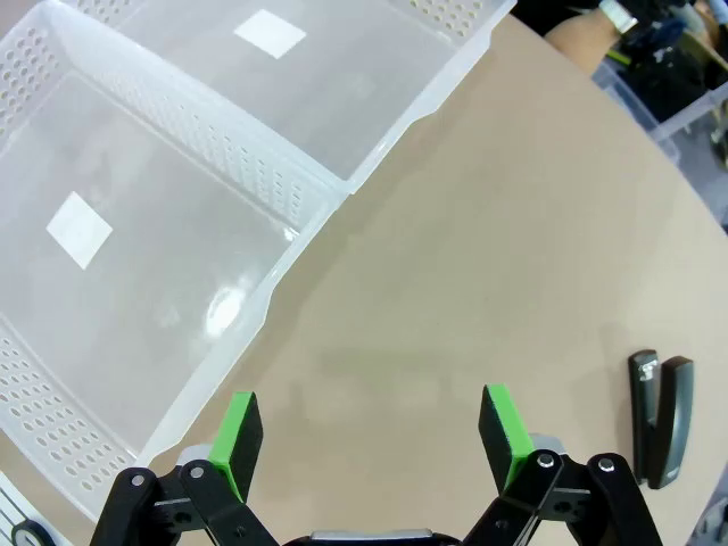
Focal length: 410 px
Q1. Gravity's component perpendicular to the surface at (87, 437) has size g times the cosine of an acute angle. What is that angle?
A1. 84°

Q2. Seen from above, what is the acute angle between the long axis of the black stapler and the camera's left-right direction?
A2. 82°

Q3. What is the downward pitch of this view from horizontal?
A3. 78°

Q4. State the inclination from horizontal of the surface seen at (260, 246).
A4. 1°

